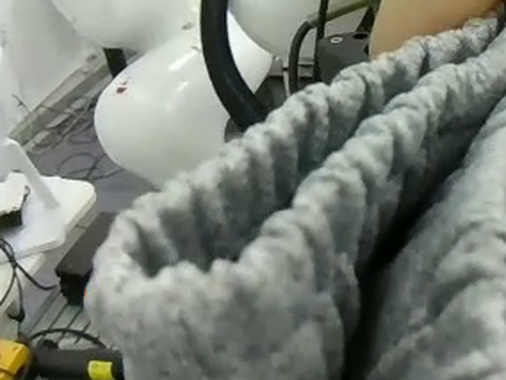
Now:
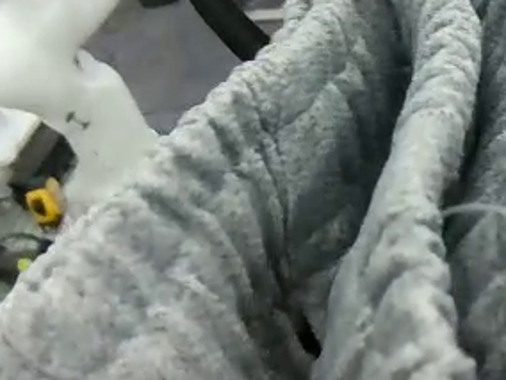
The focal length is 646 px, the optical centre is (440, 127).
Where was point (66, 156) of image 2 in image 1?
hidden
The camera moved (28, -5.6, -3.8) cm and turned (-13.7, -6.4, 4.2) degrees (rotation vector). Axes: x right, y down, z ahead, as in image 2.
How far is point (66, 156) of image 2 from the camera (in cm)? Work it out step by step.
Same point in image 1: hidden, so can't triangulate
Depth by eye ~ 97.1 cm
